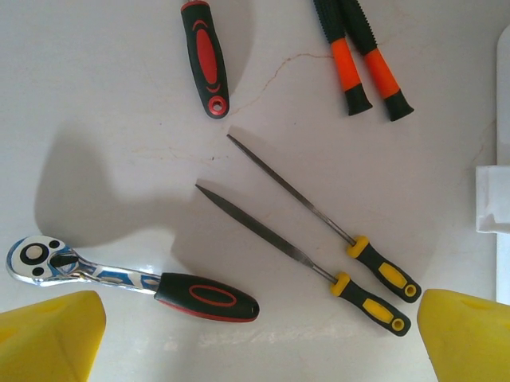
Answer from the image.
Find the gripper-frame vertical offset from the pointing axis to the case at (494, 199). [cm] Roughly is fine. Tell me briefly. Go 3 centimetres down.
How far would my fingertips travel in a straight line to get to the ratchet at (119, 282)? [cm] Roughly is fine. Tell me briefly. Roughly 13 centimetres.
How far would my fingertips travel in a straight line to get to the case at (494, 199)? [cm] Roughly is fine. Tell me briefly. Roughly 22 centimetres.
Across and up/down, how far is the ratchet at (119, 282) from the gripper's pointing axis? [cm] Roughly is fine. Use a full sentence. The gripper should go 8 centimetres to the left and 6 centimetres down.
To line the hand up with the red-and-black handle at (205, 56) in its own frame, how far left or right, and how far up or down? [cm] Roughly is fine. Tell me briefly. Move 3 centimetres to the left and 6 centimetres up.
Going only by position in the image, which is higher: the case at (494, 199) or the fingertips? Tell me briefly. The case at (494, 199) is higher in the image.
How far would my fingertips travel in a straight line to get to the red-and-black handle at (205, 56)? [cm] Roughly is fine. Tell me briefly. Roughly 15 centimetres.
